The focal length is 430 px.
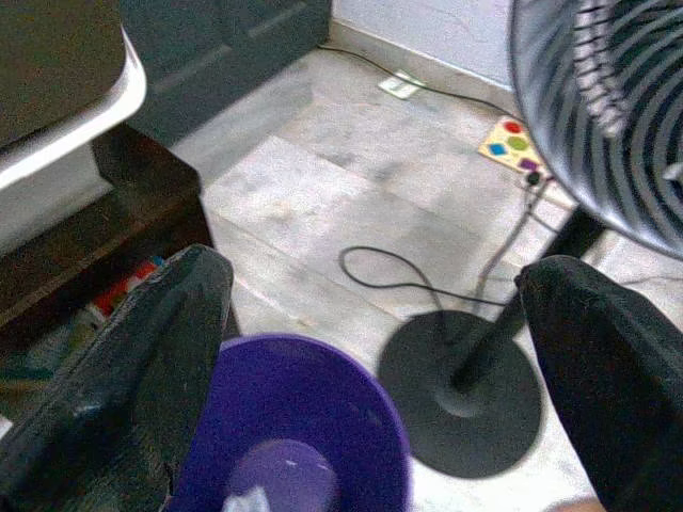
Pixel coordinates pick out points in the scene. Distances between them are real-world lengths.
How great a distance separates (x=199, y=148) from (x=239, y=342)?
742 mm

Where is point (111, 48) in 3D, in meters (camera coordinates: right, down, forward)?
(-0.170, -0.149, 0.320)

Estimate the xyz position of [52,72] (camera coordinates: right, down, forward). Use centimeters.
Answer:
(-19.4, -12.0, 29.2)

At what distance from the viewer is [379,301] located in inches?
34.77

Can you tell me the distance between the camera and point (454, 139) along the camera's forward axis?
1.176m

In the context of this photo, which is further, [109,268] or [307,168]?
[307,168]

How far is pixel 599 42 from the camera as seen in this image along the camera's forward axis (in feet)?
0.781

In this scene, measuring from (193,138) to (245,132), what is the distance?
0.432 ft

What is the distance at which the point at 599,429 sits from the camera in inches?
2.90

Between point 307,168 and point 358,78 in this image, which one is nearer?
point 307,168

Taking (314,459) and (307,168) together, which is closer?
(314,459)

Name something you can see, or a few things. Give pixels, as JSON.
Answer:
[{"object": "bin", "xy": [289, 426]}]

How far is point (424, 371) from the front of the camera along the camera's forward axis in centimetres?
78.7

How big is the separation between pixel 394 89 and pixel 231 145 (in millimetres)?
516

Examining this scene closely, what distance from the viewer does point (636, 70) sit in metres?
0.233

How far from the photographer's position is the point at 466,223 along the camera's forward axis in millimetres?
1009

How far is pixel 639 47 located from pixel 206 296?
25.8cm

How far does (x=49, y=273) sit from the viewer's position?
14.97 inches
